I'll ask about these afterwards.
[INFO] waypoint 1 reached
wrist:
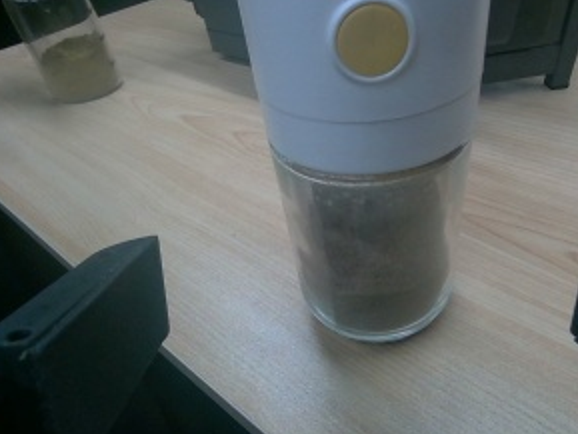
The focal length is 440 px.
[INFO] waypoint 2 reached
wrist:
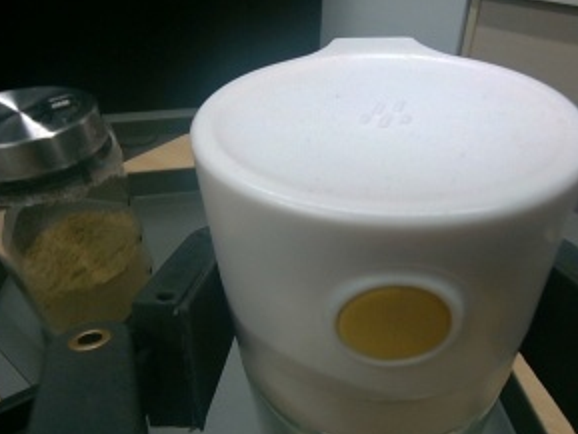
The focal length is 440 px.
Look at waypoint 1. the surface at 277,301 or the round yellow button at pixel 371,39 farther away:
The surface at 277,301
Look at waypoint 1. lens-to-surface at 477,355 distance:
5.7 inches
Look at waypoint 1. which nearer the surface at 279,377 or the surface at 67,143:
The surface at 279,377
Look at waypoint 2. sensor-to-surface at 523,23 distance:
45.1 inches
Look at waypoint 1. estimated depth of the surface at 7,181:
11.6 inches
